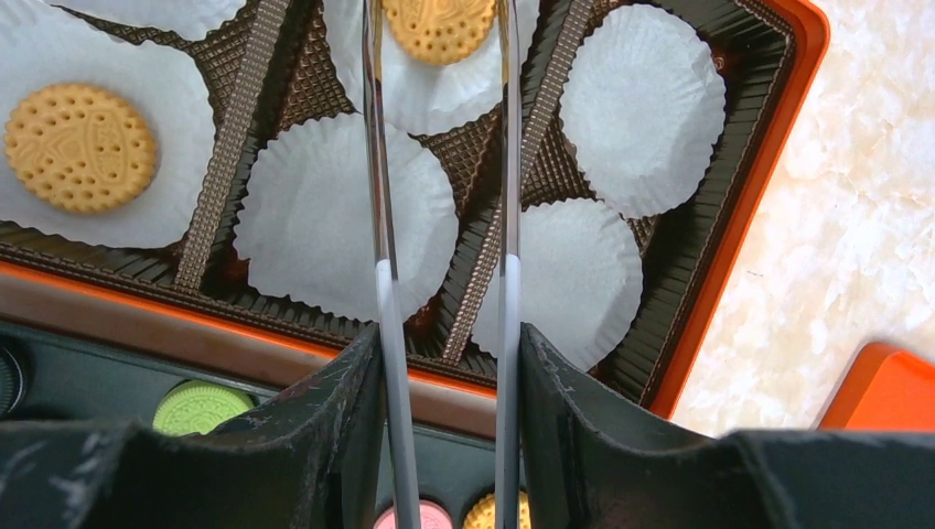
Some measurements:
Query: Would shoving the orange cookie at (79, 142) leftward bring it closer to the middle of the picture?
Result: no
Query: If fog creeps into the image from the bottom edge, which of the white paper liner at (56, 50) or the orange cookie is swallowed first?
Result: the orange cookie
Query: Viewing the camera frame through a mirror by mistake, on which side of the gripper would the orange cookie seem to be, right or left?
Result: right
Query: Does the left side of the frame lie nearer to the white paper liner than the right side does?
Result: yes
Query: Which border of the image, right or left, is nearer to the white paper liner?
Result: left
